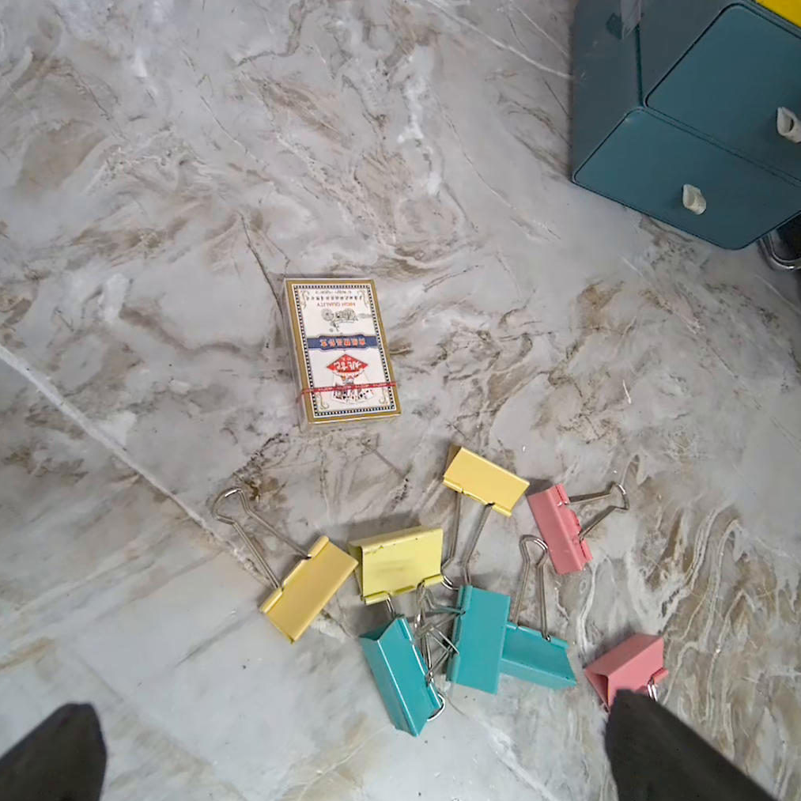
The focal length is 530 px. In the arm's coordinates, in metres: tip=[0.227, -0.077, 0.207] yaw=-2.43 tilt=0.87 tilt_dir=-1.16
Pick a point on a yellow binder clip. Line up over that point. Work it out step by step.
Yellow binder clip: pixel (314, 580)
Going straight down, the gripper lands at: (227, 666)
Offset right in the image ≈ 0.040 m
Offset up in the image ≈ 0.039 m
Image right, in the arm's axes = (cos(yaw), sin(yaw)) = (cos(-2.43), sin(-2.43)) = (-0.757, -0.653)
Image up, in the arm's axes = (-sin(yaw), cos(yaw)) = (0.653, -0.757)
Move = offset right × image right + offset up × image up = 0.040 × (-0.757, -0.653) + 0.039 × (0.653, -0.757) = (-0.005, -0.056) m
Target = tip + move = (0.227, -0.077) + (-0.005, -0.056) = (0.222, -0.133) m
Length of the move = √((-0.005)² + (-0.056)²) = 0.056 m
Lined up to begin with (within 0.02 m)? 0.056 ≥ 0.02, so no
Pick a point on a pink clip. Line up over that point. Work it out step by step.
Pink clip: pixel (630, 670)
Going straight down, the gripper lands at: (227, 666)
Offset right in the image ≈ 0.239 m
Offset up in the image ≈ -0.006 m
Image right, in the arm's axes = (cos(yaw), sin(yaw)) = (cos(-2.43), sin(-2.43)) = (-0.757, -0.653)
Image up, in the arm's axes = (-sin(yaw), cos(yaw)) = (0.653, -0.757)
Move = offset right × image right + offset up × image up = 0.239 × (-0.757, -0.653) + (-0.006) × (0.653, -0.757) = (-0.185, -0.152) m
Target = tip + move = (0.227, -0.077) + (-0.185, -0.152) = (0.042, -0.229) m
Length of the move = √((-0.185)² + (-0.152)²) = 0.239 m
Lined up to begin with (within 0.02 m)? 0.239 ≥ 0.02, so no
